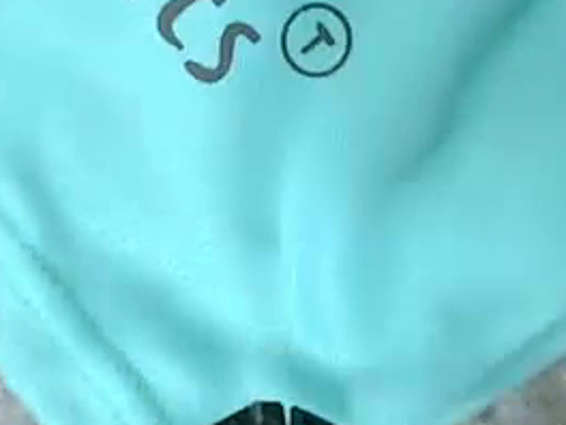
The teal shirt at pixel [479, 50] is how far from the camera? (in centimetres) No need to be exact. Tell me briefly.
The camera is separated from the teal shirt at pixel [479, 50] by 17 centimetres.
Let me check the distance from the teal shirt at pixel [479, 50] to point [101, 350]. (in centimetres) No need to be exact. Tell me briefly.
Measured in 3D, the distance from the teal shirt at pixel [479, 50] to point [101, 350] is 9 centimetres.
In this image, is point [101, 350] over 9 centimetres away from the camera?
Yep.
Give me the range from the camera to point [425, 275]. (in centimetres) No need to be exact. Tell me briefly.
The depth of point [425, 275] is 18 centimetres.
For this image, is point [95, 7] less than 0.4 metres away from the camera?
Yep.
